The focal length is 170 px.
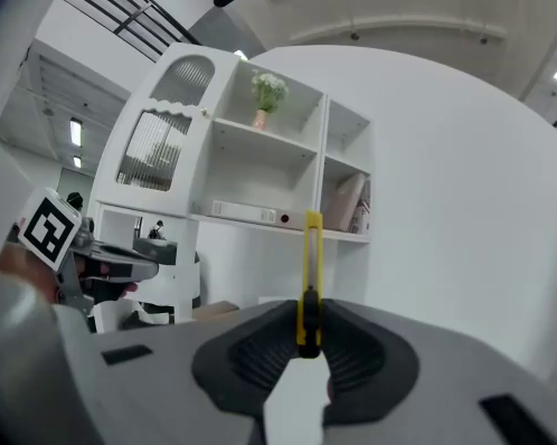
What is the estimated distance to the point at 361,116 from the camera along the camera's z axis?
0.684m

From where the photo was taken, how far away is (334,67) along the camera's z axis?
1.033 meters

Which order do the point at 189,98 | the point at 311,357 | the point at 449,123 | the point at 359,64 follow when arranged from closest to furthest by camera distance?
the point at 311,357, the point at 189,98, the point at 449,123, the point at 359,64

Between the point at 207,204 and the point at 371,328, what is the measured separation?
0.503 m

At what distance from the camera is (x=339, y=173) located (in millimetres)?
724

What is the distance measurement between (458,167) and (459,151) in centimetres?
9.5

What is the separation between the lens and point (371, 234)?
657mm

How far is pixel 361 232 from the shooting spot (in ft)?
2.132

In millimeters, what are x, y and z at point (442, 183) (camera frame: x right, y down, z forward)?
(728, -171, 531)

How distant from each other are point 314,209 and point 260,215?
0.196 metres

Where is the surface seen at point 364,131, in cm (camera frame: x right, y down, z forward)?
(43.9, -48.7, 74.5)

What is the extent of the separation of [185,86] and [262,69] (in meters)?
0.308

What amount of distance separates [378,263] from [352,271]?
13.8 cm

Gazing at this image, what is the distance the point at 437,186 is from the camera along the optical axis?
542 millimetres

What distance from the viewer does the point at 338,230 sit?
61.6 centimetres

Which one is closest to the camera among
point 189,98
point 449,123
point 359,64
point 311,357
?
point 311,357

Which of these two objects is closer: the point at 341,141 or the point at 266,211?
the point at 266,211

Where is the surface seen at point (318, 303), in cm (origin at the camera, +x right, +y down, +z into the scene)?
(2.5, 5.4, 10.3)

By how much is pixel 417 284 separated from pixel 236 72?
3.819ft

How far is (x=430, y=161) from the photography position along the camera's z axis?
0.572 meters

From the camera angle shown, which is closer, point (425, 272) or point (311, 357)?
point (311, 357)

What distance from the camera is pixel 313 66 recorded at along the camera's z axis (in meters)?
1.162
